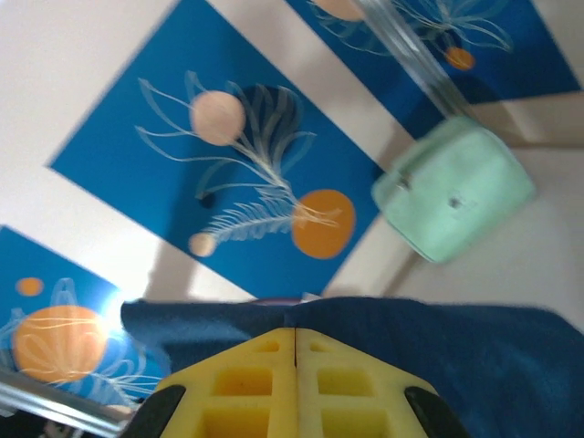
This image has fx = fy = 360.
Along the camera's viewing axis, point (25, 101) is 58.3 cm out.
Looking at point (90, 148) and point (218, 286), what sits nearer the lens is point (90, 148).
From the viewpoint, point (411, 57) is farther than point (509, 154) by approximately 12.6 cm.
